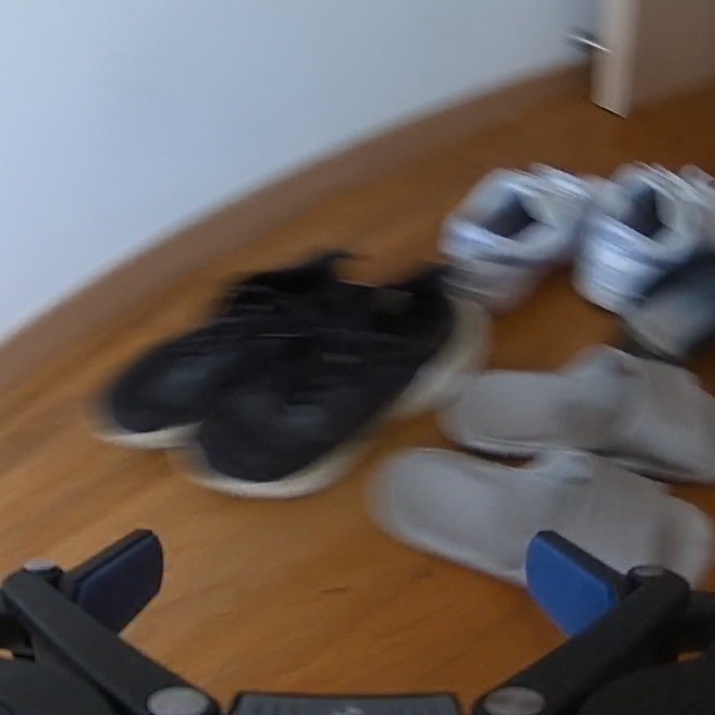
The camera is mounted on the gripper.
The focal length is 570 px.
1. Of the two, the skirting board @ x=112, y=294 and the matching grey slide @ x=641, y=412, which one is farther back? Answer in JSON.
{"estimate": "skirting board"}
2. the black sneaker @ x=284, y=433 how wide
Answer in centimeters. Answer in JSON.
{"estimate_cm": 8.9}
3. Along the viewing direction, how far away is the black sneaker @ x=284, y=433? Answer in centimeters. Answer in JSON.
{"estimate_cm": 42.3}
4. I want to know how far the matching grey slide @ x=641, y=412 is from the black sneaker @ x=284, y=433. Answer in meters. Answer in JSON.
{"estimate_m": 0.266}
